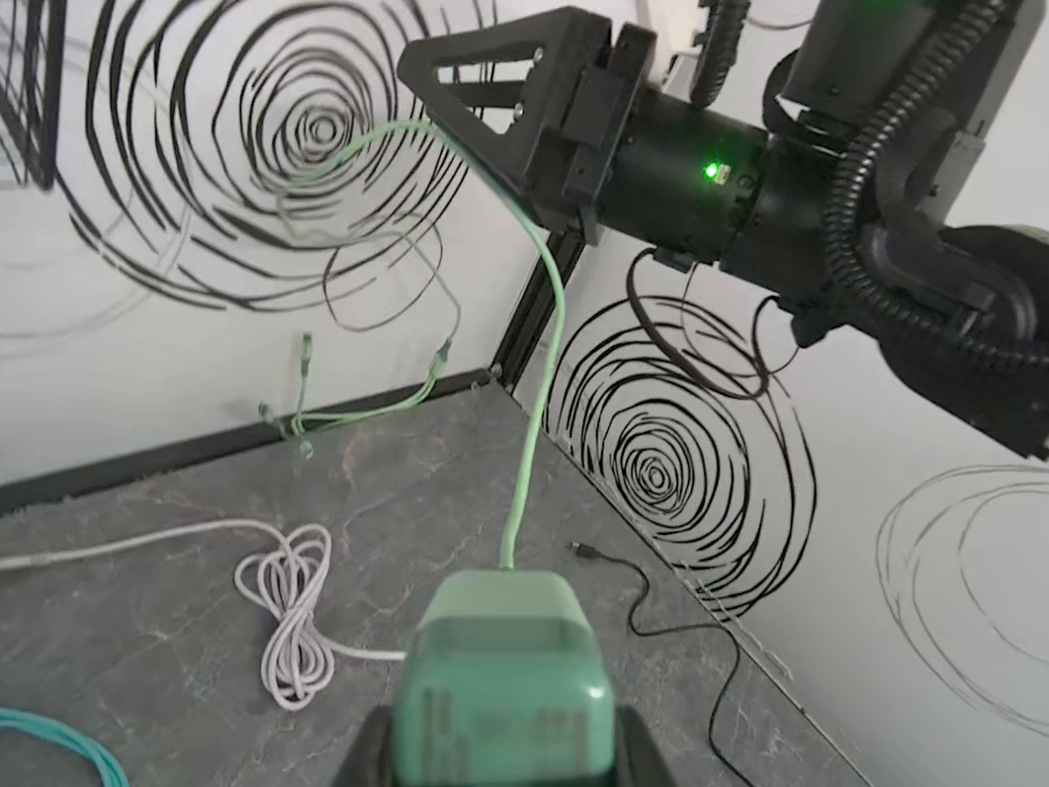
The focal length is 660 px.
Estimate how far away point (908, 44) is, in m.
0.22
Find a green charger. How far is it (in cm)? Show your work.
Pixel: (507, 704)
Opposite edges: (392, 755), (614, 756)
Size in pixels = sqrt((614 - 392)^2 + (756 - 755)^2) = 222 px
Actual size: about 2.6 cm
Distance = focal length * actual size / size in pixels = 660 * 2.6 / 222 = 7.7 cm
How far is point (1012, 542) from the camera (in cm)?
49.5
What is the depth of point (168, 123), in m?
0.40
